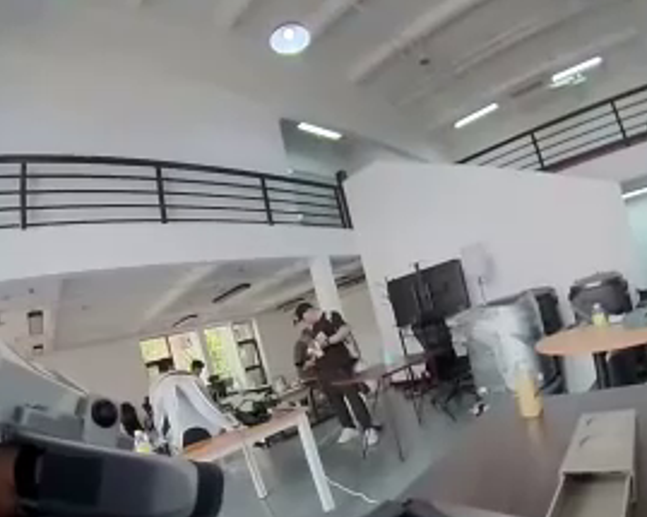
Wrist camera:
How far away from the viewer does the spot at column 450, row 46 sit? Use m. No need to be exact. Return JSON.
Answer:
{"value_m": 5.6}
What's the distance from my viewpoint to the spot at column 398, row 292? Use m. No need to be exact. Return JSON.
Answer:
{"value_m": 4.6}
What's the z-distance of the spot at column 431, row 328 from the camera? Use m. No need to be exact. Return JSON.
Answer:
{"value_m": 4.0}
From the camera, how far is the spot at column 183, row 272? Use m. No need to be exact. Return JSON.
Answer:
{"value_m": 4.5}
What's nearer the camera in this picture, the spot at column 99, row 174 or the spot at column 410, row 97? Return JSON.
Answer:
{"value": "spot at column 99, row 174"}
